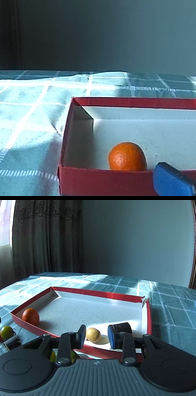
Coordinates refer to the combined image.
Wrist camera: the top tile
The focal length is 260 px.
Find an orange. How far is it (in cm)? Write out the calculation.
Position in the image: (127, 156)
Edges: (108, 156), (145, 156)
Size in the image = 145 - 108 = 37 px
True size ~ 3.5 cm
Depth = focal length * true size / size in the image = 260 * 3.5 / 37 = 24.6 cm
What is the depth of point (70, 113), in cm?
35.4
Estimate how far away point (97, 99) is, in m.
0.40
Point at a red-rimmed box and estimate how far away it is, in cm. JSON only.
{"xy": [111, 180], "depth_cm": 21.8}
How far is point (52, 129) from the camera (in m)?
0.36
